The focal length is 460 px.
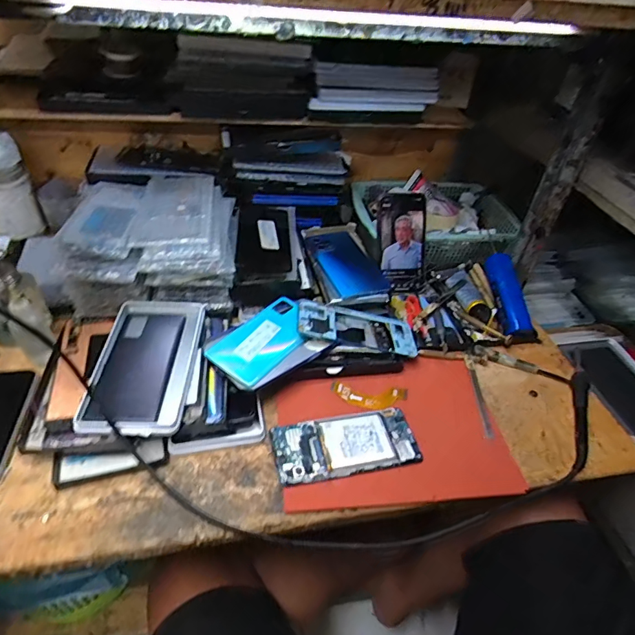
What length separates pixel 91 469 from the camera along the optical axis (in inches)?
17.83

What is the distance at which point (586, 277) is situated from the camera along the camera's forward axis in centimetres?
88.9

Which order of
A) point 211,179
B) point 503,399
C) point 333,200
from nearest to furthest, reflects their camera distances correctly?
point 503,399 < point 211,179 < point 333,200

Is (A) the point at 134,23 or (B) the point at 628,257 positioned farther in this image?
(B) the point at 628,257

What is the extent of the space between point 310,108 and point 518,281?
0.386 metres

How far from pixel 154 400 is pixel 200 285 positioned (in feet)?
0.526

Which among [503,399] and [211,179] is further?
[211,179]

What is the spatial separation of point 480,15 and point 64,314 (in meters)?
0.580

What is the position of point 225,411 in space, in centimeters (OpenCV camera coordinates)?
(-9.7, 9.9, 48.3)

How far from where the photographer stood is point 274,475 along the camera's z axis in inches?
18.41

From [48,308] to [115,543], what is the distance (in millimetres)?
325

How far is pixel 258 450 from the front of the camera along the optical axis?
0.491 meters

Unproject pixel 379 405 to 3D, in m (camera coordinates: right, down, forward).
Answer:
(0.073, 0.104, 0.543)

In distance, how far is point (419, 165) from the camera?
2.631ft

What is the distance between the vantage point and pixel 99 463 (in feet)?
1.498

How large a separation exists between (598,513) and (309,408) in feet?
1.357

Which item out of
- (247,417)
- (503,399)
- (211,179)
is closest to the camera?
(247,417)

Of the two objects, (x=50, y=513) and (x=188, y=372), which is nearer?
(x=50, y=513)

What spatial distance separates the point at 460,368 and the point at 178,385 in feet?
1.137

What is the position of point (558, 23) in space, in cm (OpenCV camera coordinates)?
(20.4, -24.9, 38.8)

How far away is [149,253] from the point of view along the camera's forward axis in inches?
20.91

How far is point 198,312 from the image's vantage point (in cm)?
56.9

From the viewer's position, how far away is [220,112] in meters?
0.637
